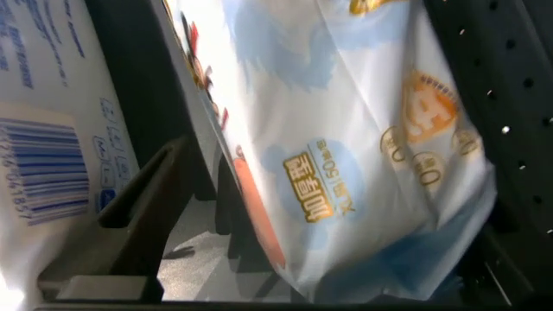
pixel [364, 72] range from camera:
0.071 metres
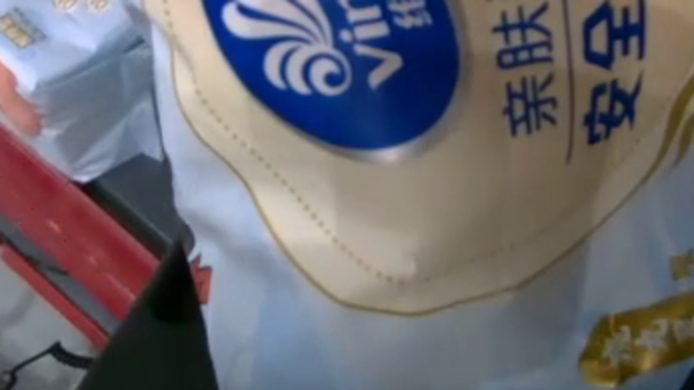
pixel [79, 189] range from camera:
0.365 metres
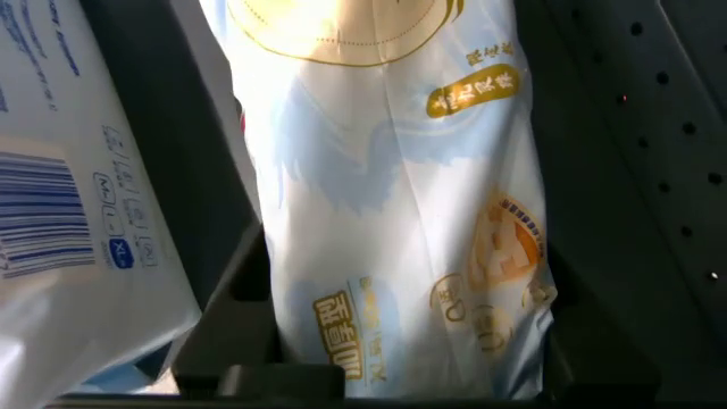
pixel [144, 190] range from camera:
0.136 metres
